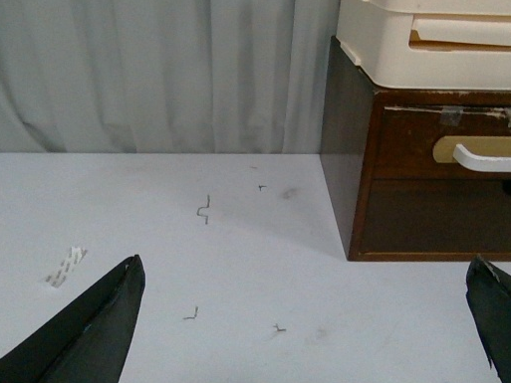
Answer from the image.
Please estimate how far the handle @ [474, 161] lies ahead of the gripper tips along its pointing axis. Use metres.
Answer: That'd be 0.269 meters.
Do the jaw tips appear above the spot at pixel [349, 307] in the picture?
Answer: Yes.
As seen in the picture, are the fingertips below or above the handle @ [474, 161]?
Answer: The fingertips appear below the handle @ [474, 161] in the picture.
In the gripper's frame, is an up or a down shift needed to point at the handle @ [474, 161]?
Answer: It's down.
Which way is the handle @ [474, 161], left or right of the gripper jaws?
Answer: Right, I think.
